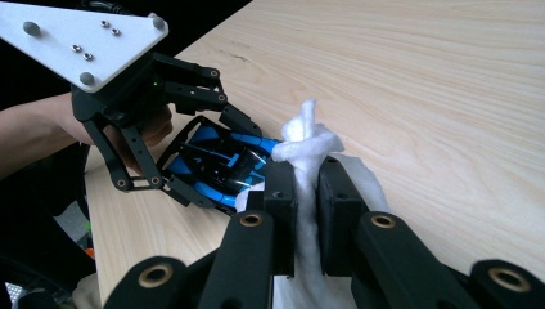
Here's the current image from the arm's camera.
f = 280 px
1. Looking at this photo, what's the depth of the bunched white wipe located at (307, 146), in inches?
3.8 inches
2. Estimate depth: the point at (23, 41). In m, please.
0.149 meters
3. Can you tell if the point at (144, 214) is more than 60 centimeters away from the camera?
no
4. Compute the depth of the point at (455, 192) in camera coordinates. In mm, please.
164 millimeters
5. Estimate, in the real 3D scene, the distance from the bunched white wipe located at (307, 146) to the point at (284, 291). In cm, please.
4.7 centimeters
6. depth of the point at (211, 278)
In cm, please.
5.1 centimeters
